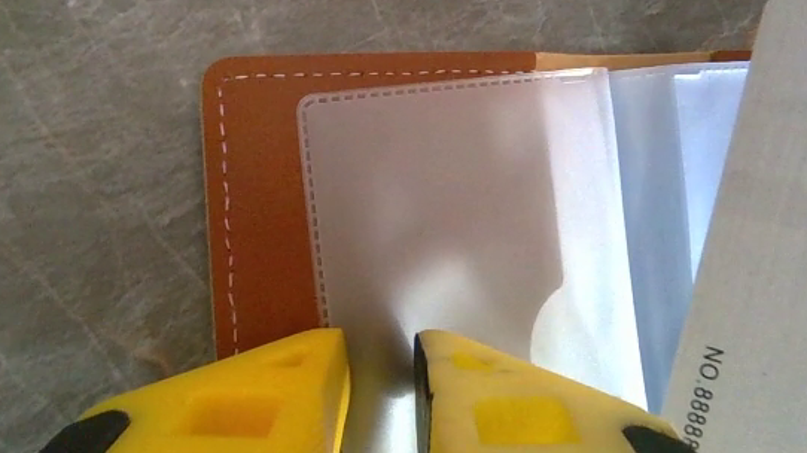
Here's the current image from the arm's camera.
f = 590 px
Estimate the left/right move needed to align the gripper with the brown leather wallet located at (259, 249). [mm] Left: 18 mm
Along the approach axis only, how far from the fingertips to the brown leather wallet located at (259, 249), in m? 0.01 m
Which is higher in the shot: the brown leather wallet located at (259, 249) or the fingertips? The brown leather wallet located at (259, 249)
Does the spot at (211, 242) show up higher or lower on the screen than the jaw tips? Higher
